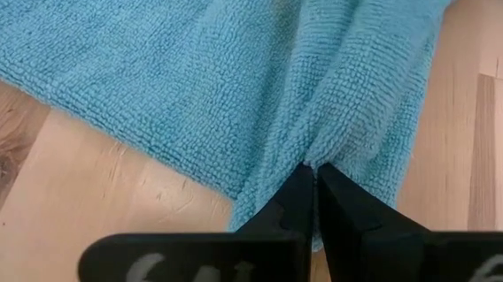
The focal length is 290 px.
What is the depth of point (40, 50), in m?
0.110
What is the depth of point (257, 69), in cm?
11.5
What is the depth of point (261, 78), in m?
0.115
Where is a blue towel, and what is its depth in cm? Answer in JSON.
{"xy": [246, 66], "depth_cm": 11.5}
